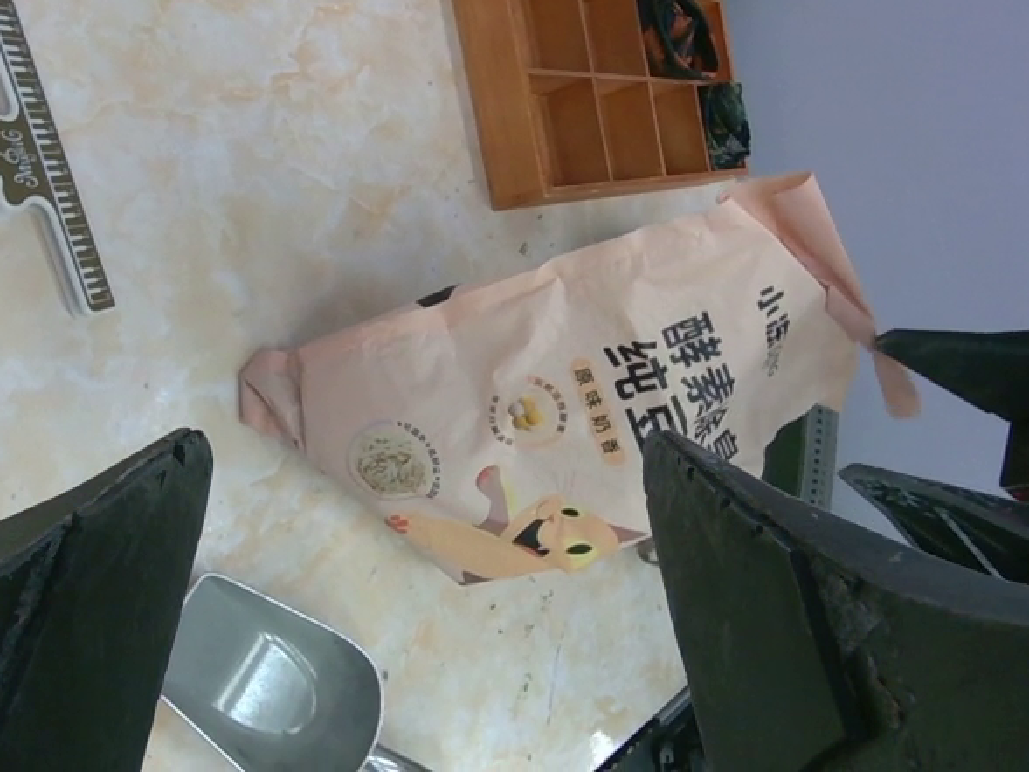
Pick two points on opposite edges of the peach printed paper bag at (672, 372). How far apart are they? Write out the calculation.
Actual size ≈ 26.3 cm
Edge pixels: (344, 487), (866, 305)
Apparent size = sqrt((866 - 344)^2 + (487 - 305)^2) = 553 px
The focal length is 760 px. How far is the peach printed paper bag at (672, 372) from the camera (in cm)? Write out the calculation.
Distance from the camera = focal length * actual size / apparent size = 760 * 26.3 / 553 = 36.1 cm
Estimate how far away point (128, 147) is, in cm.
37.7
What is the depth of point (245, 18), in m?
0.428
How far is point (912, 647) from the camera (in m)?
0.068
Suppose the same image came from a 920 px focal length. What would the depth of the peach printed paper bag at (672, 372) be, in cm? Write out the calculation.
Distance from the camera = focal length * actual size / apparent size = 920 * 26.3 / 553 = 43.8 cm
